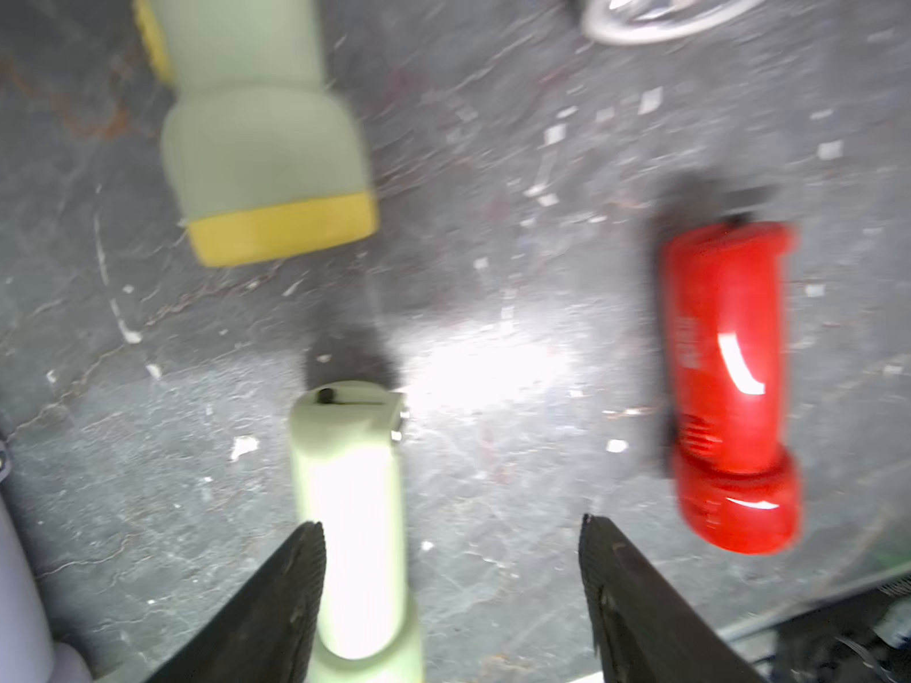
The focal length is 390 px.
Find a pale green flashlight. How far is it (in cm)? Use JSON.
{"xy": [347, 505], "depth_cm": 12.8}
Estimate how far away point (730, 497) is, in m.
0.150
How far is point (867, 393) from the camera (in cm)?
20.2
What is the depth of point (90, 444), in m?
0.136
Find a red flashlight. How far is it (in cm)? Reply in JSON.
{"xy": [728, 387], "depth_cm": 13.8}
